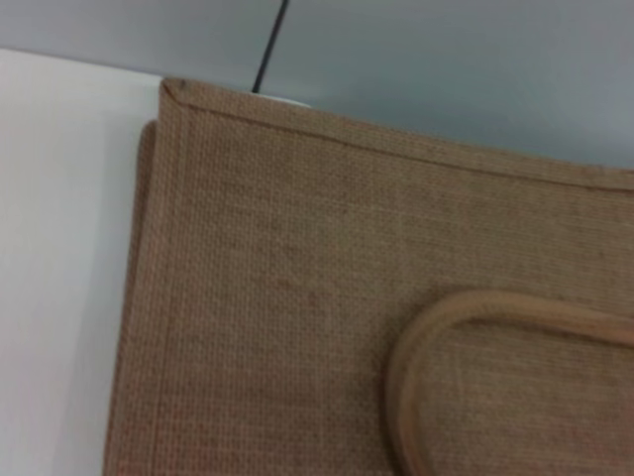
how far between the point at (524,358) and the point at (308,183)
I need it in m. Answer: About 0.141 m.
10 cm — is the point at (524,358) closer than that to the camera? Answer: No.
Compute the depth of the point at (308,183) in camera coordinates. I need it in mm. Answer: About 307 mm.
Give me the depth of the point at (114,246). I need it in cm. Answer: About 27.5 cm.
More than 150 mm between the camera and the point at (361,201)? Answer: Yes.
